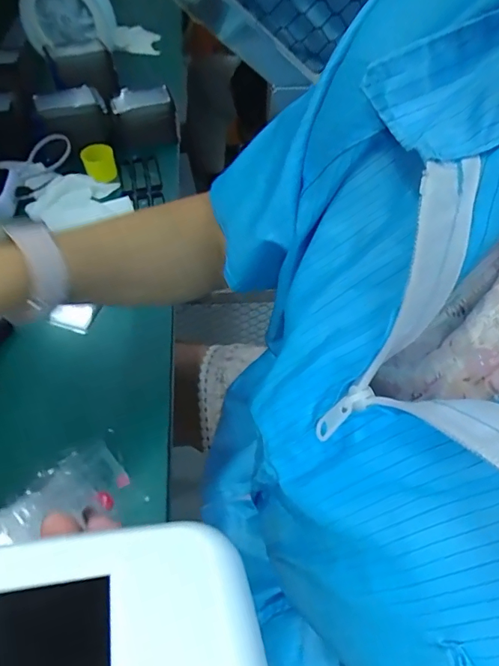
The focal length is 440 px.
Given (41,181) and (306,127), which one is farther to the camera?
(41,181)

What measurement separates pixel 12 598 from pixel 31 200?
502 mm

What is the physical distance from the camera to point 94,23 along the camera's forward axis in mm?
784

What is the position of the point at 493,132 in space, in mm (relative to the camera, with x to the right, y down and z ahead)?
(79, -65, 143)

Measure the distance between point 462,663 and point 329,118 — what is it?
0.788 feet

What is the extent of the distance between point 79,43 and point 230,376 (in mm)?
624

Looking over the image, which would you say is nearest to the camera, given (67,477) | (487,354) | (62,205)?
(487,354)

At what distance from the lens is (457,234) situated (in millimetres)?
146

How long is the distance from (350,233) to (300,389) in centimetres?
8.3

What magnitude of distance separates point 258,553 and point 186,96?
4.084 ft

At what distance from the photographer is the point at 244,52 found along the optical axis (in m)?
0.387

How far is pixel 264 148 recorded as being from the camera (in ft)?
0.966

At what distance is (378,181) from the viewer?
0.705 feet

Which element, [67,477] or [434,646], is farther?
[67,477]

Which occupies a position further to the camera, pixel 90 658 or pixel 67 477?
pixel 67 477

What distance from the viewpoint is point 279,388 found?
24.0 cm

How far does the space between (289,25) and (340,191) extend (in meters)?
0.240

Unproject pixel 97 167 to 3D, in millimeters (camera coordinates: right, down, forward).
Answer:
(-196, -213, 569)

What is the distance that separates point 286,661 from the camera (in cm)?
34.0

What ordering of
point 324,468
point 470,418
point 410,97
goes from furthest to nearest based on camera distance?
point 324,468, point 410,97, point 470,418

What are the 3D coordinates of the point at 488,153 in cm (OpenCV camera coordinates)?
(7.7, -5.8, 14.2)

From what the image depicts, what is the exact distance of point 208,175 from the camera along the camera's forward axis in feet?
5.726

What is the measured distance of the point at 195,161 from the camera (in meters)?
1.622
